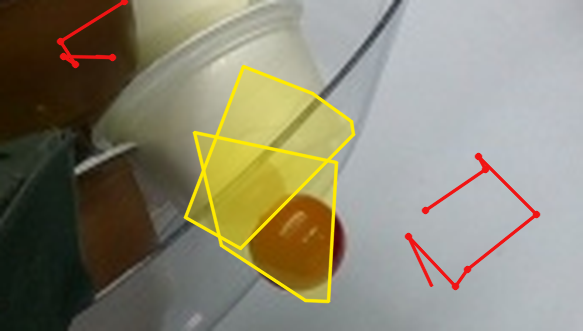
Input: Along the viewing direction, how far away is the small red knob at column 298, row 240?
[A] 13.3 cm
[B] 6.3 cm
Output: [A]
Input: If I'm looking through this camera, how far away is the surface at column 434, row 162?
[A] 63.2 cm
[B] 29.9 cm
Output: [B]
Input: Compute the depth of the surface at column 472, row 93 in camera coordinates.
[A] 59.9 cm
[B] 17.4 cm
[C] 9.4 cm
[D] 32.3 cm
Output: [D]
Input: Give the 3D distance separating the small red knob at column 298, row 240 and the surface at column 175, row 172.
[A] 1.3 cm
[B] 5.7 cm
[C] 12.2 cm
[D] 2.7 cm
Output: [D]
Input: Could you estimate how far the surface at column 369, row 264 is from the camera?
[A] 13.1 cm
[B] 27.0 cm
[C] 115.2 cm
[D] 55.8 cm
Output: [B]
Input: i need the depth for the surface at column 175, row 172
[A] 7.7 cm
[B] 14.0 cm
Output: [B]
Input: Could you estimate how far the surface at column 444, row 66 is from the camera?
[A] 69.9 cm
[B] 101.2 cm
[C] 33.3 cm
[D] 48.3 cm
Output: [C]
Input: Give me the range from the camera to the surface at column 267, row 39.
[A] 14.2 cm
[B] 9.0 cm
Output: [A]
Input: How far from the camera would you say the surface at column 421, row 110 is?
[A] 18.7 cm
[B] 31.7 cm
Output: [B]
